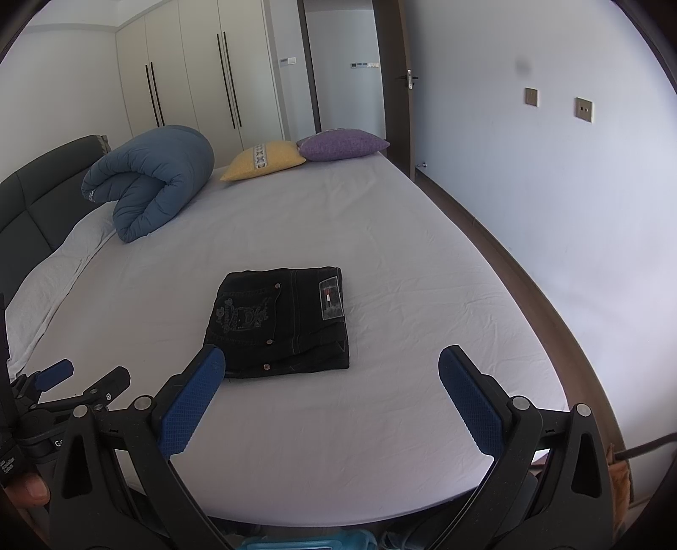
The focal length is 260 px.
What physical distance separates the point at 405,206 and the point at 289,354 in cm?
61.4

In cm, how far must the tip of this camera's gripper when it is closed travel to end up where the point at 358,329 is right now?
34.3

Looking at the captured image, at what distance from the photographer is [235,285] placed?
0.543 m

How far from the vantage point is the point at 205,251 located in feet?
2.503

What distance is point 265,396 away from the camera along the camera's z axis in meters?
0.376

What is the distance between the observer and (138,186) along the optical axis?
0.936 metres

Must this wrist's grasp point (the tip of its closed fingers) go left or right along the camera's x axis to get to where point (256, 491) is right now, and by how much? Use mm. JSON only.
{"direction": "left", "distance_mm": 101}

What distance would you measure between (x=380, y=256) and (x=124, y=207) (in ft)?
3.914

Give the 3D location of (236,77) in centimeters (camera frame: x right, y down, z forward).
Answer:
(-98.0, -206.9, 203.0)

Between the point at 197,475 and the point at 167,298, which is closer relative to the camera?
the point at 197,475

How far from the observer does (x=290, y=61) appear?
7.726 feet

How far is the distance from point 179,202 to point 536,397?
1.357 metres

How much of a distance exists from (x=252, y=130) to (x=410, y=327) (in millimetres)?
2781

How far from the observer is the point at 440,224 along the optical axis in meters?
0.701

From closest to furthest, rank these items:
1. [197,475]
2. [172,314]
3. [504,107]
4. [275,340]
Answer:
[197,475]
[275,340]
[172,314]
[504,107]

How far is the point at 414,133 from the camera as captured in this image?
2392mm

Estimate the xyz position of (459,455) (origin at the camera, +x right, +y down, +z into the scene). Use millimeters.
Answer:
(179, 250, 262)

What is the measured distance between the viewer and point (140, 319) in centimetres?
55.3

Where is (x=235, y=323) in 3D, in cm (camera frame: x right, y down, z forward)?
(-18.0, 9.4, 46.7)

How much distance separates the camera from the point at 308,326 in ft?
1.478

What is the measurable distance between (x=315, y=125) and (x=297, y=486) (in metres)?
3.527

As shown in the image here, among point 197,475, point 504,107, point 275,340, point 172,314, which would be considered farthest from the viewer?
point 504,107

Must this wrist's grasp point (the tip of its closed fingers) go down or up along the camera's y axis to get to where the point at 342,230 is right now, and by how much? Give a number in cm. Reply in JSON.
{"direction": "up", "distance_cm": 16.2}

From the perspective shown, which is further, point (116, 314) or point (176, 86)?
point (176, 86)

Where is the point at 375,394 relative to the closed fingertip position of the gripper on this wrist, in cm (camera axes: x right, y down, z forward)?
(6.8, 14.5, 23.2)

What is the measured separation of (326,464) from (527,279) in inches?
62.57
